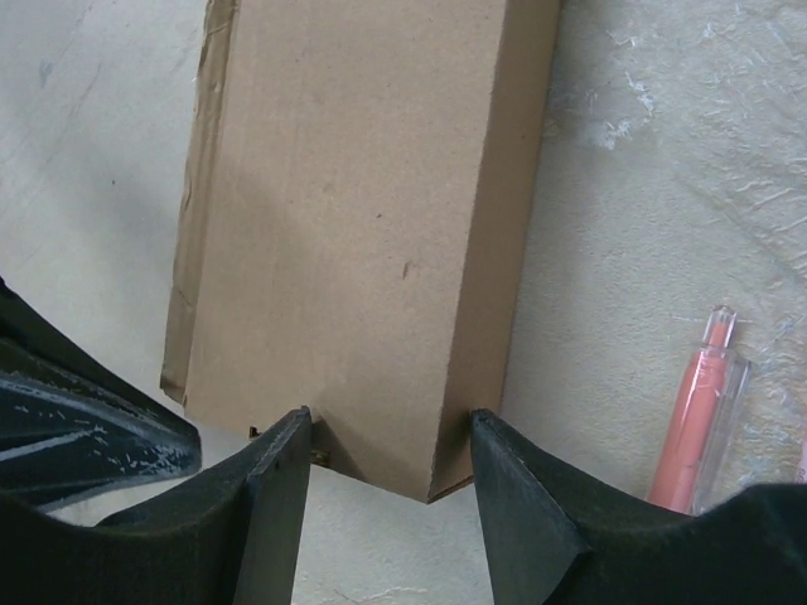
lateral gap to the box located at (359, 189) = Left: 0.009 meters
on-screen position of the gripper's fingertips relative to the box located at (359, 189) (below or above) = Below
